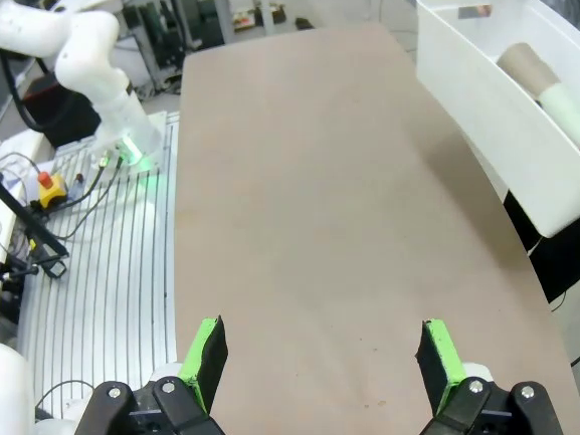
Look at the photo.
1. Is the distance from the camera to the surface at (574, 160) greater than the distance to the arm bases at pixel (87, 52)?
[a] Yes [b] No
[b]
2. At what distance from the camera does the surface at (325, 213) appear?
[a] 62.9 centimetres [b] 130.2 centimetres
[a]
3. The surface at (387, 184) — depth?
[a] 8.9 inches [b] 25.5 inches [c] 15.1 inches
[b]
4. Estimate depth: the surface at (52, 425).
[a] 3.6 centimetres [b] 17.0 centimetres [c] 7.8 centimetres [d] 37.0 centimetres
[d]
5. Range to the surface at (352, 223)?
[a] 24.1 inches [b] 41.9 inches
[a]
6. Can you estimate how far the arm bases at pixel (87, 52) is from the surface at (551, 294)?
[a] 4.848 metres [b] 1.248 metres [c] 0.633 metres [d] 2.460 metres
[b]
